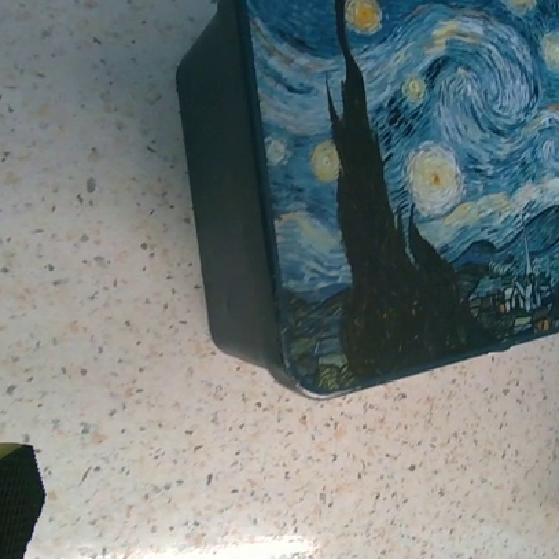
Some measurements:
Prompt: Say how far the tool tip is from the tin at (441, 168). Give it in centimeters. Roughly is fine.
Response: 12 cm

